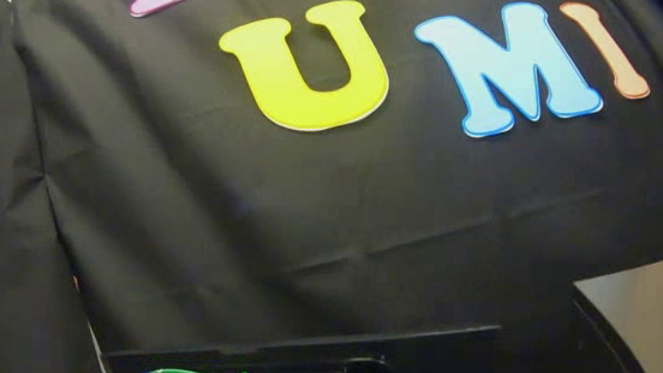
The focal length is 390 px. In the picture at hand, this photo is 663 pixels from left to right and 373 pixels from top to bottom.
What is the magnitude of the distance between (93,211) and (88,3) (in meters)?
0.664

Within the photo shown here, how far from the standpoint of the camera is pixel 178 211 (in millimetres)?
743

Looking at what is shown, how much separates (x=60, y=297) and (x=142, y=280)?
0.177 metres

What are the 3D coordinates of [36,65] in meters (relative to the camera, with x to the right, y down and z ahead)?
(-0.676, -0.403, 0.752)

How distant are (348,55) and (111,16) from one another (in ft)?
1.912

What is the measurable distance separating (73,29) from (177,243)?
2.318 ft

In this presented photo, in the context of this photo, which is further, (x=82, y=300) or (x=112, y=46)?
(x=112, y=46)

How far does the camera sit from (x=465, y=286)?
2.463 ft

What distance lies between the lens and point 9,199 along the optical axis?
0.595 meters

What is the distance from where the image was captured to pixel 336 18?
32.20 inches

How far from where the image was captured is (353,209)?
2.523 ft

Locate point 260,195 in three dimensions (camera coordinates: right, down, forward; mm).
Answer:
(-139, 20, 764)

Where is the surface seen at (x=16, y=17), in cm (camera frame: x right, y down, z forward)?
(-80.1, -64.8, 78.6)

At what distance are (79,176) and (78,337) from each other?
0.400m

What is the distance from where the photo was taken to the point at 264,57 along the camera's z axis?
81.5 cm

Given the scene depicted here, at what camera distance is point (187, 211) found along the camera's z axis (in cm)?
74.9

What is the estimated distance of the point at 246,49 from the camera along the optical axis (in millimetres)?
816

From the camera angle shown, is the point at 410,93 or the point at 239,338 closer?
the point at 239,338

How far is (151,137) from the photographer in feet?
2.517

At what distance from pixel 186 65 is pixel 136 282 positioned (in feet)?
1.823
